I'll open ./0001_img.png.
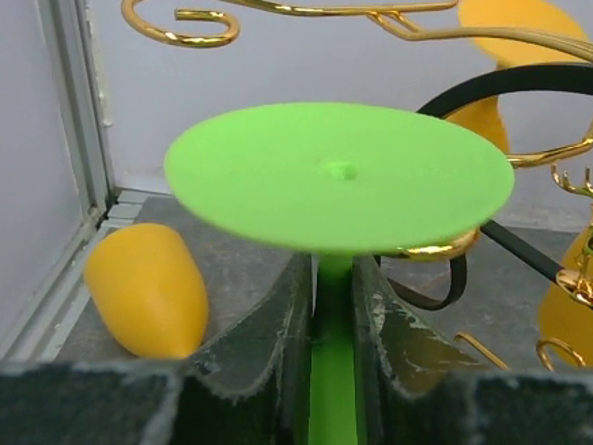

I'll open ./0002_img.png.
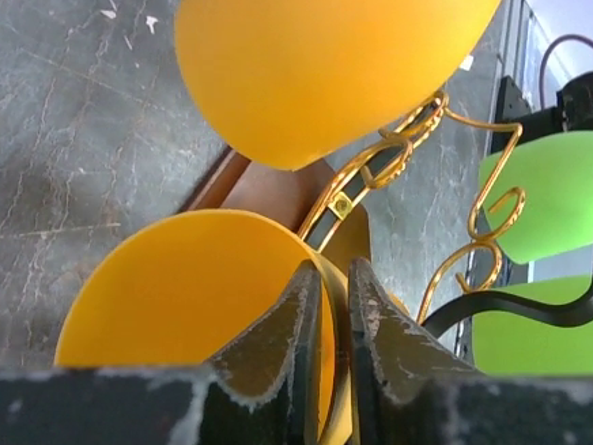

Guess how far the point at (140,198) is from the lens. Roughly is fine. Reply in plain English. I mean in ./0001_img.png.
The point at (140,198) has a depth from the camera of 63 centimeters.
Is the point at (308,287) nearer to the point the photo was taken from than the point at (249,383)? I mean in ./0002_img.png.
no
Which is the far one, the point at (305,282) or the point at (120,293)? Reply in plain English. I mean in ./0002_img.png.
Of the point at (305,282) and the point at (120,293), the one sitting further away is the point at (120,293).
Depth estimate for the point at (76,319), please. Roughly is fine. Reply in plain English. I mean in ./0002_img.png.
The z-distance from the camera to the point at (76,319) is 15 centimeters.
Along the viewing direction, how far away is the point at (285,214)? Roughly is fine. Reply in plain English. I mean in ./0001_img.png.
Judging by eye, the point at (285,214) is 10 centimeters from the camera.
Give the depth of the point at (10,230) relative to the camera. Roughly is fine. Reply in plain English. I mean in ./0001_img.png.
The image puts the point at (10,230) at a depth of 50 centimeters.
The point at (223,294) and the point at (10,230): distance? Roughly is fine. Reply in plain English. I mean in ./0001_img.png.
Between the point at (223,294) and the point at (10,230), the distance is 20 centimeters.
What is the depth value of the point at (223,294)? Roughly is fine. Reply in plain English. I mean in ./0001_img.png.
The point at (223,294) has a depth from the camera of 49 centimeters.
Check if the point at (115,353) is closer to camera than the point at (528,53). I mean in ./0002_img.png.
yes
